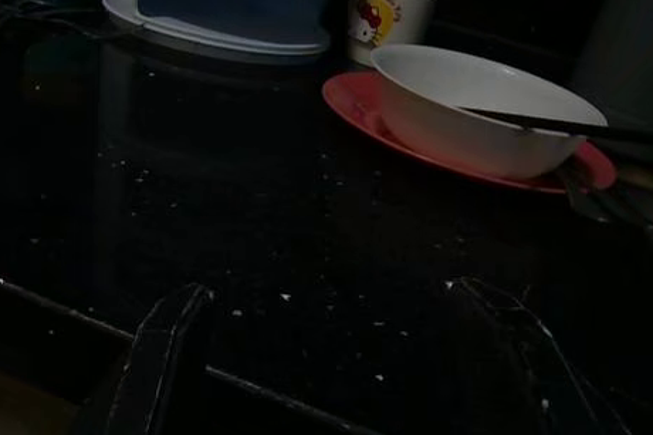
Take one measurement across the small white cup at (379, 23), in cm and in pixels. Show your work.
Actual size ≈ 8.0 cm
Edges: (349, 16), (423, 34)
Size in the image = √((423 - 349)² + (34 - 16)²) = 76 px
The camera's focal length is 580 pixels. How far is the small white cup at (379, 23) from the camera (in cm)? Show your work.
Distance = focal length · actual size / size in the image = 580 · 8.0 / 76 = 61.1 cm
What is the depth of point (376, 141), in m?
0.406
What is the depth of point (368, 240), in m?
0.288
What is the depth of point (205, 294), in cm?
10.1
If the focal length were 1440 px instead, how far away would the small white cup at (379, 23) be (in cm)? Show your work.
Distance = focal length · actual size / size in the image = 1440 · 8.0 / 76 = 151.6 cm
